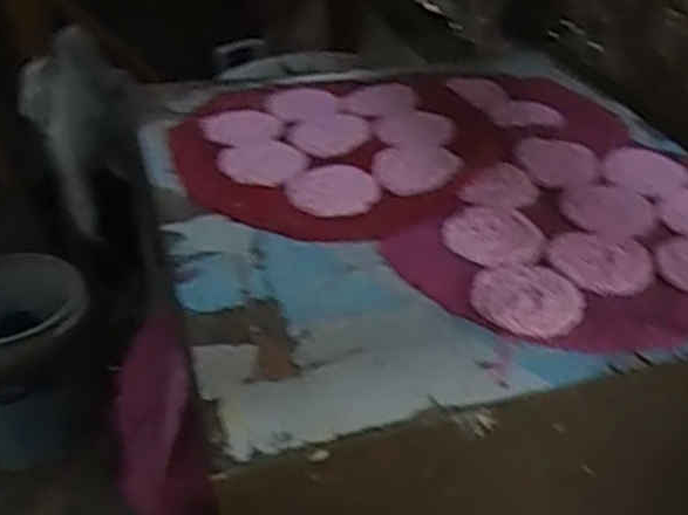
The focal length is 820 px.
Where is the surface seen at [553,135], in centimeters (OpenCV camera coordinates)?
(21.0, -12.3, 81.6)

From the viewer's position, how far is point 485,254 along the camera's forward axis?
0.66 metres

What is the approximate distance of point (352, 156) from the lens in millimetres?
798

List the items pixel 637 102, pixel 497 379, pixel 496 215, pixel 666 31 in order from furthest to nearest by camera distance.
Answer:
pixel 637 102, pixel 666 31, pixel 496 215, pixel 497 379

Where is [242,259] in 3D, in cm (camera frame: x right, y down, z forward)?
(-8.1, 0.1, 65.9)

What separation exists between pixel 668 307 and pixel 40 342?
132.5cm

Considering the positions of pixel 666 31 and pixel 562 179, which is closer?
pixel 562 179

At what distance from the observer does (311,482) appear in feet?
1.67

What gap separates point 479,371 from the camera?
1.794 ft

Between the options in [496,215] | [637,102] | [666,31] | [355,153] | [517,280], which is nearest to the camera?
[517,280]

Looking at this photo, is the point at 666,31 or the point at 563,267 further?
the point at 666,31

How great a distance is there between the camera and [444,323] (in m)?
0.59

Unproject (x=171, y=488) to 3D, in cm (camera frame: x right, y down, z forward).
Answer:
(-15.7, 21.1, 76.1)

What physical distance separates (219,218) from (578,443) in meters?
0.34

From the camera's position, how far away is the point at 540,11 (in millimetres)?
1407

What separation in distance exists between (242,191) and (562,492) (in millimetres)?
377

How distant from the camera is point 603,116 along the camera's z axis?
870mm

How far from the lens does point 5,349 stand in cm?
162.5

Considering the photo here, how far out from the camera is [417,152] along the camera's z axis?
786 millimetres

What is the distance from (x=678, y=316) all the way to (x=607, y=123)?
0.32 m

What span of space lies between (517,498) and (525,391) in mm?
105

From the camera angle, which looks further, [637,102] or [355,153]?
[637,102]

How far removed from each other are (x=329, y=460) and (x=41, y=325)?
1.28 m
